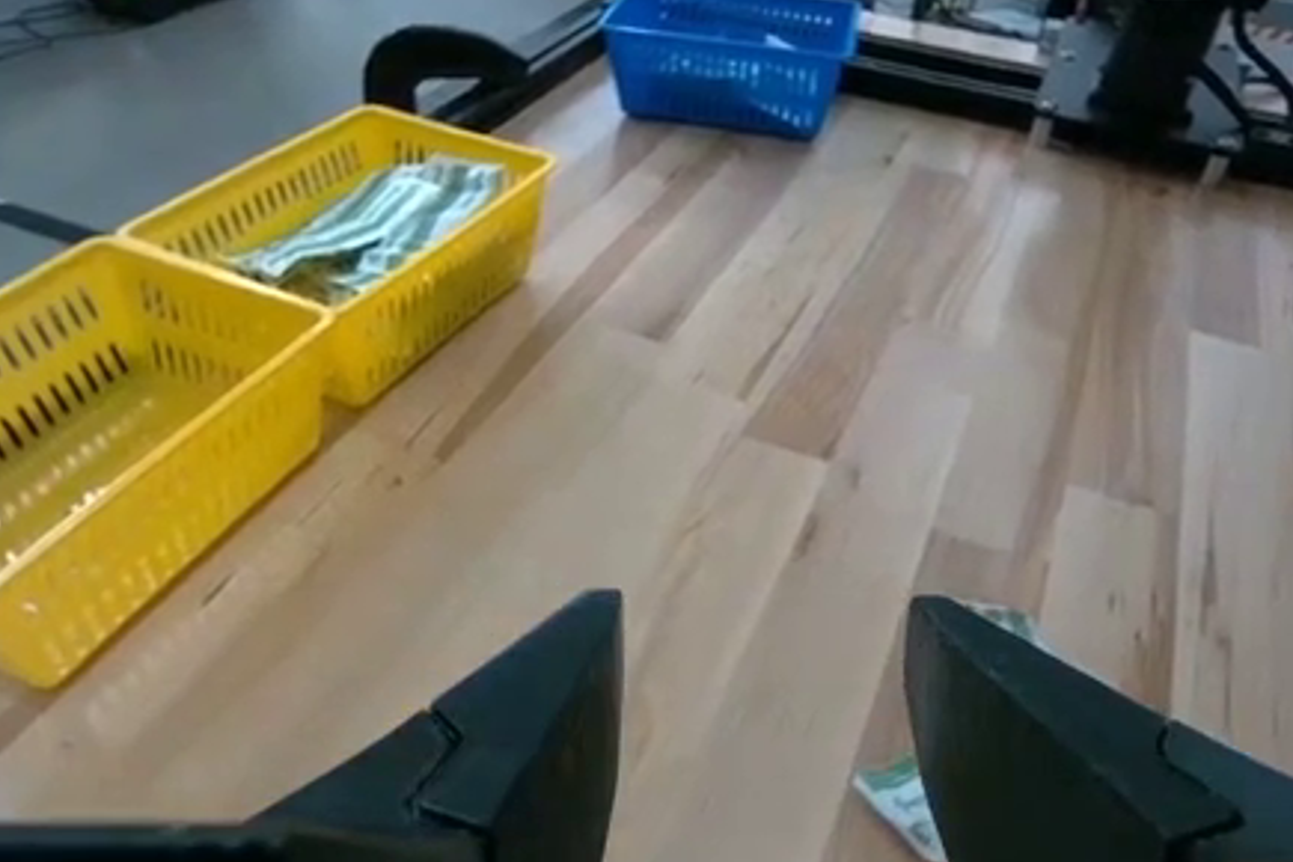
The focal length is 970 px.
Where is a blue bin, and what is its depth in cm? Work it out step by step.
Position in the image: (729, 52)
Endpoints: (607, 41), (840, 70)
Apparent span = sqrt((840 - 607)^2 + (70 - 41)^2) = 235 px
True span ≈ 14.2 cm
Depth = focal length * true span / apparent span = 970 * 14.2 / 235 = 58.6 cm
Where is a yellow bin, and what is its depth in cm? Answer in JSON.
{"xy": [10, 477], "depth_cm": 34.6}
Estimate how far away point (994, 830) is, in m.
0.08
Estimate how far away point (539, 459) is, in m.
0.38
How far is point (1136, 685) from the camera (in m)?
0.31
